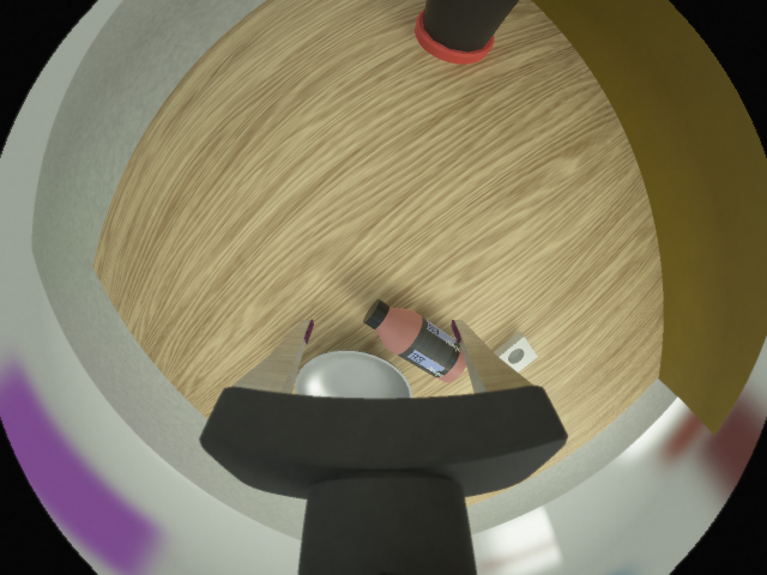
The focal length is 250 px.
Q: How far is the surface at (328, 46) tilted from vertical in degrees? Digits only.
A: 90
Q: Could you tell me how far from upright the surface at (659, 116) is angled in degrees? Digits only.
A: 0
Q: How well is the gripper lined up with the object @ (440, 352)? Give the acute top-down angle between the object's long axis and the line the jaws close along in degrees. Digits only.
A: 36
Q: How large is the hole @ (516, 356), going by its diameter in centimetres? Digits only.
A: 2.5
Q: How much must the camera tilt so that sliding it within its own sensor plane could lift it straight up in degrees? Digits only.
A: 71
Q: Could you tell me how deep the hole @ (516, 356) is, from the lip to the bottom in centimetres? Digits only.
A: 1.3
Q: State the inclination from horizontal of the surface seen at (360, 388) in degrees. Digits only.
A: 0
